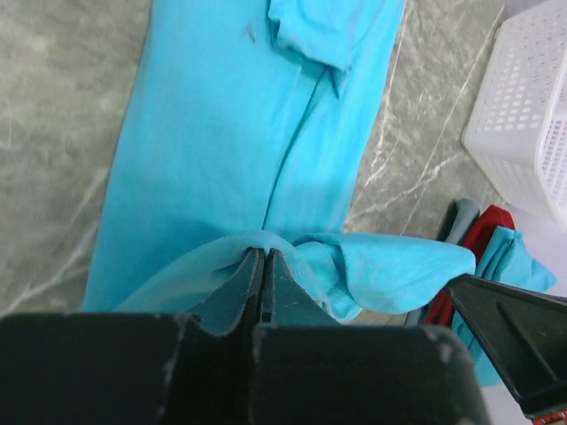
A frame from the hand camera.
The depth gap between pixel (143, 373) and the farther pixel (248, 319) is 4.5cm.
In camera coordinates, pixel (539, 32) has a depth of 42.9cm.
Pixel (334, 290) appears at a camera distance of 21.8cm.
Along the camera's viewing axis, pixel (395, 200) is 40.0cm out.
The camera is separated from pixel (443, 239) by 51.4cm.
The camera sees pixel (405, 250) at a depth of 21.7cm.
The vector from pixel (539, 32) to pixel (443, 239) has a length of 29.0cm.
